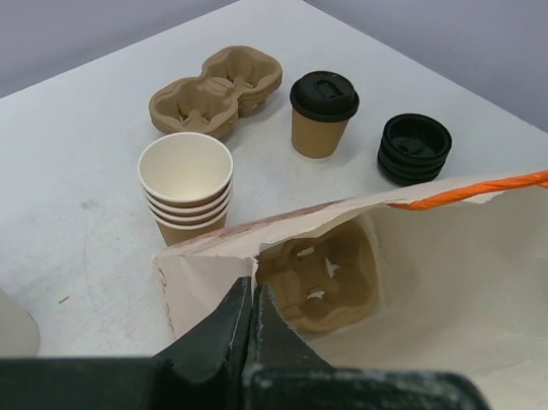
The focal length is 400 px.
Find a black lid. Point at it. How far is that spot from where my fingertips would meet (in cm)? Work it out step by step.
Where the fingertips would meet: pixel (253, 290), depth ≈ 14.9 cm
Black lid: pixel (324, 97), depth ≈ 48.1 cm
Forward = object depth − fingertip depth = 48.1 − 14.9 = 33.2 cm
Right of the fingertips ≈ 7.5 cm
Down from the fingertips ≈ -19.5 cm
Distance = √(forward² + right² + down²) = √(33.2² + 7.5² + (-19.5)²) = 39.2 cm
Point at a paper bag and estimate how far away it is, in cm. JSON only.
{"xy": [475, 269], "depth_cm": 27.2}
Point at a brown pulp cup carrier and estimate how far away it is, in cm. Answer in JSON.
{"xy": [205, 103], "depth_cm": 56.1}
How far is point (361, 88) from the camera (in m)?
0.669
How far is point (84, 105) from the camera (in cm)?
59.1
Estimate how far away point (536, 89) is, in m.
0.660
